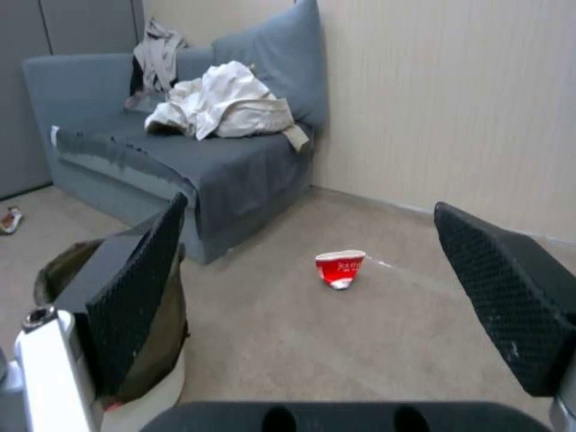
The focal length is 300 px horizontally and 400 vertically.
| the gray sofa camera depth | 1256mm |
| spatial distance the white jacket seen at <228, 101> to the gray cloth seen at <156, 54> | 900mm |
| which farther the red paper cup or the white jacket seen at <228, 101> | the white jacket |
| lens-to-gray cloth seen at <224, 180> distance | 985mm |
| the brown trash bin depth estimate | 560mm |
